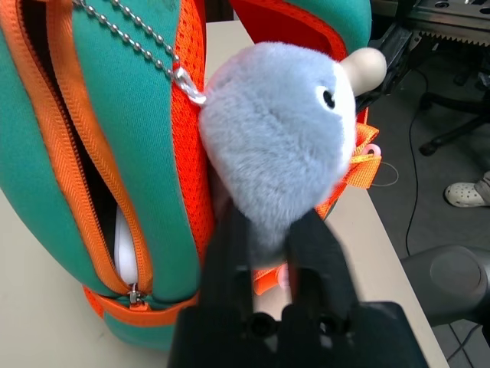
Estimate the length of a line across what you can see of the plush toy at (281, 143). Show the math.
Physical span ~ 5.5 cm
Edge pixels: (200, 111), (346, 170)
Span in the image = sqrt((346 - 200)**2 + (170 - 111)**2) = 157 px
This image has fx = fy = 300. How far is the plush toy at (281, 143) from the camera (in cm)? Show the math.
Distance = focal length * physical span / span in the image = 300 * 5.5 / 157 = 10.5 cm
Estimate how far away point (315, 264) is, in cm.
7.9
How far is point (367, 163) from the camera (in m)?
0.167
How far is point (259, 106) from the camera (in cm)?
10.0
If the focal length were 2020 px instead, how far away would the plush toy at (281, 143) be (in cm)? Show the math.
Distance = focal length * physical span / span in the image = 2020 * 5.5 / 157 = 70.8 cm
